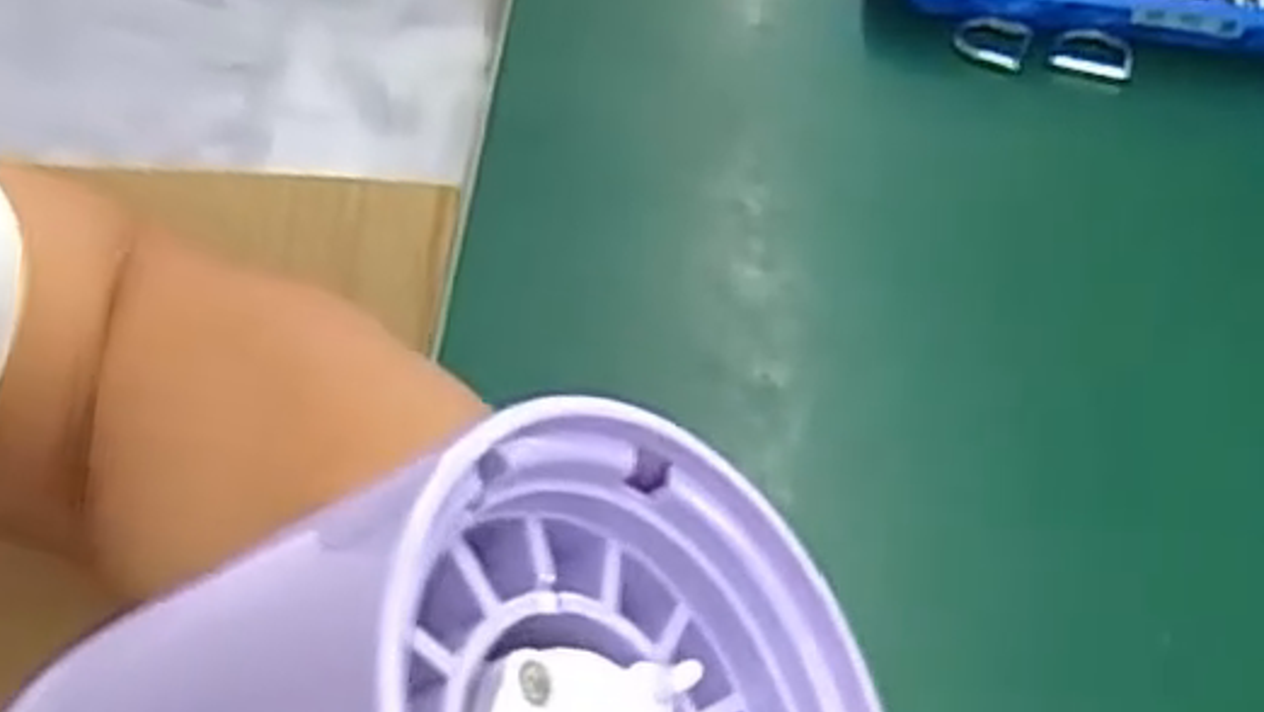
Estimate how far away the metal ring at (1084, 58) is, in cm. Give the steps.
Opposite edges: (1047, 51), (1133, 69)
True size ≈ 3.6 cm
Size in the image = √((1133 − 1047)² + (69 − 51)²) = 88 px
Focal length ≈ 1520 px
Depth = focal length × true size ÷ size in the image = 1520 × 3.6 ÷ 88 = 62.2 cm
